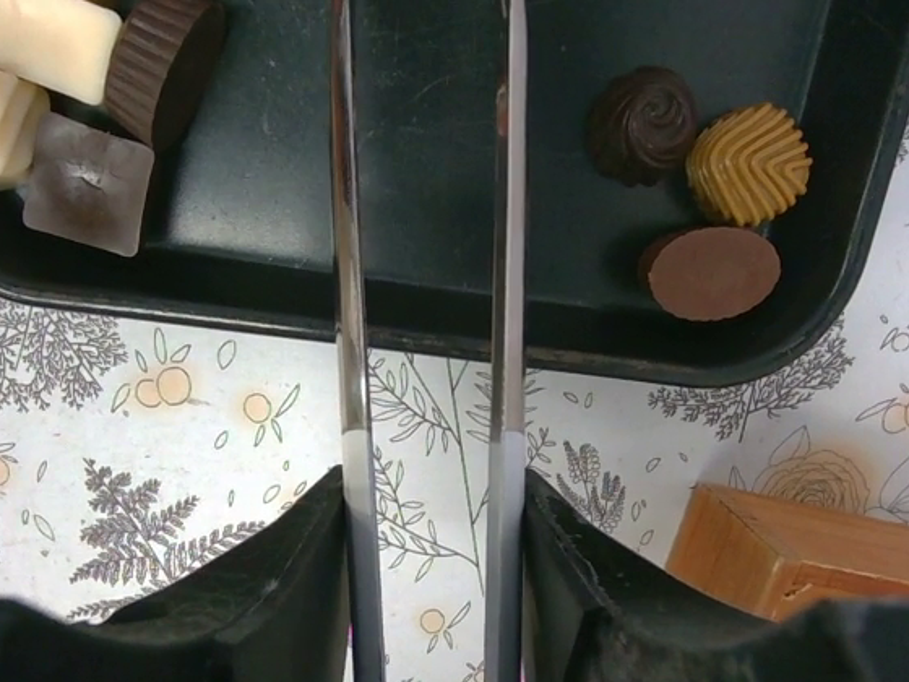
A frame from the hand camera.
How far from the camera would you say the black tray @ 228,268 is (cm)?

about 18.5 cm

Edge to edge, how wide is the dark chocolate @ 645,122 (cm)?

about 2.8 cm

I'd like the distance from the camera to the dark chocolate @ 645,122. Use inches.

about 6.8 in

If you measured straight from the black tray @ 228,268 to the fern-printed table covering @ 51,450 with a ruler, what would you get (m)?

about 0.077 m

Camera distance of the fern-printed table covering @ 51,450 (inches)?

about 7.9 in

